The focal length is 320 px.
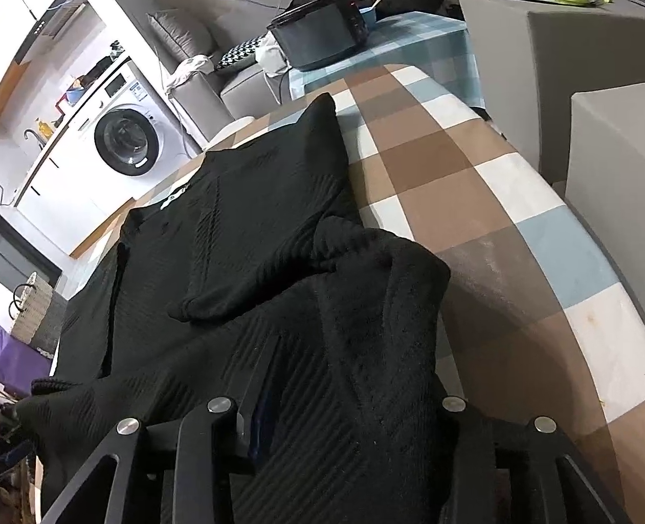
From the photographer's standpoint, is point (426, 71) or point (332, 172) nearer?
point (332, 172)

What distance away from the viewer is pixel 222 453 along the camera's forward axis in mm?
65

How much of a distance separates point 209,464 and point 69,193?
3150 mm

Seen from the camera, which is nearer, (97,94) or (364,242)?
(364,242)

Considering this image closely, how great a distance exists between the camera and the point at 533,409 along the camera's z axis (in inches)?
4.51

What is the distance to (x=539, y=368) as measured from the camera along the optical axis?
124 millimetres

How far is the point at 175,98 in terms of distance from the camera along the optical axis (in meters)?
1.374

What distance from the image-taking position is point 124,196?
2105 mm

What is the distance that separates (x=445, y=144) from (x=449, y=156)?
2.1 centimetres

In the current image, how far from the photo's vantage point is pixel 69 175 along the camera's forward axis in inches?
78.24

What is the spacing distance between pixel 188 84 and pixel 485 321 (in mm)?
1698

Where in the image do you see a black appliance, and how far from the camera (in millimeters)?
[321, 33], 810 millimeters

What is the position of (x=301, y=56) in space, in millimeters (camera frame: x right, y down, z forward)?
(-78, -701, 903)

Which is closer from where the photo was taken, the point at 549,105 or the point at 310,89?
the point at 549,105

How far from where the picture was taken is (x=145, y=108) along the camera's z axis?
1629 millimetres

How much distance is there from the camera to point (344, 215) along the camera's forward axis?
0.230 meters

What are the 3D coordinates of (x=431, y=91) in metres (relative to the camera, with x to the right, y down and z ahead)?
(0.130, -0.207, 0.323)

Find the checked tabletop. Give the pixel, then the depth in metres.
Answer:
[525,274], 0.157 metres

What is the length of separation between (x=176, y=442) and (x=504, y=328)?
15.9cm
